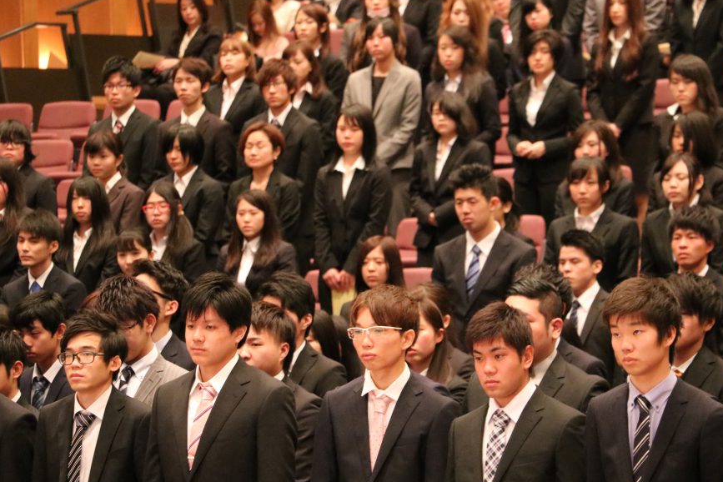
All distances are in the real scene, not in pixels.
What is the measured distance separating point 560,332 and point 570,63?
697cm

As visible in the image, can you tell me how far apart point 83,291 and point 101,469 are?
3700 mm

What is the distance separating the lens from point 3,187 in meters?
12.9

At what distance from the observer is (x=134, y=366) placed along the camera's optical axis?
9162 mm

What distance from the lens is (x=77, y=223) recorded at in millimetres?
12952

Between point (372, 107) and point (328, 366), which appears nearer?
point (328, 366)

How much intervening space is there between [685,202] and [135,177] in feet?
13.5

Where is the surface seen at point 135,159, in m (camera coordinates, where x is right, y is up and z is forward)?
(-1.32, 0.47, 14.97)

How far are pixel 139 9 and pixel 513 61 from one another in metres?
5.65

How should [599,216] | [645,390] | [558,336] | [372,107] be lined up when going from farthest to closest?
1. [372,107]
2. [599,216]
3. [558,336]
4. [645,390]

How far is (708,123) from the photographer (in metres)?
12.7

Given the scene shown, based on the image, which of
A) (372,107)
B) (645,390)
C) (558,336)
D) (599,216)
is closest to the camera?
(645,390)

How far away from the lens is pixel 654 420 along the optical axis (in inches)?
285

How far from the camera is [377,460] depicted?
25.4 feet

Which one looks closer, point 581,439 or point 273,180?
point 581,439

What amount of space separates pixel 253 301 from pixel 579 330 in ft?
5.00

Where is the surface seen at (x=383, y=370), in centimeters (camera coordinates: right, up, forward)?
(7, -40, 794)

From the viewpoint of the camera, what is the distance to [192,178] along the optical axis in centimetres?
1389

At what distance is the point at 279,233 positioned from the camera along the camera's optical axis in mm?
12606

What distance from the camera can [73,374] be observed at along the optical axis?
827 centimetres

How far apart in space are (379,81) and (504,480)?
789 cm

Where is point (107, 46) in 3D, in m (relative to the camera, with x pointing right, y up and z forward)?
(-2.01, 1.54, 20.28)

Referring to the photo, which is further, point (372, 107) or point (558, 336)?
point (372, 107)
